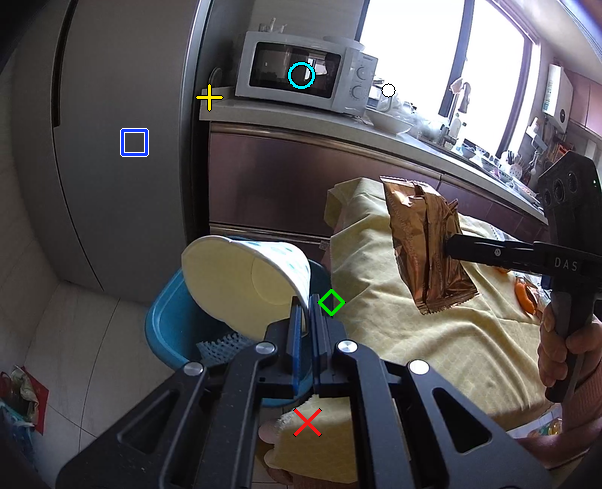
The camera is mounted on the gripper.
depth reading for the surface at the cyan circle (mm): 597
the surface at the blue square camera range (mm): 413
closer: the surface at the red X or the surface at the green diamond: surface at the red X
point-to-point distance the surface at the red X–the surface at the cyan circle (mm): 809
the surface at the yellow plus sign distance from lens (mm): 469
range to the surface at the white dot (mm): 854
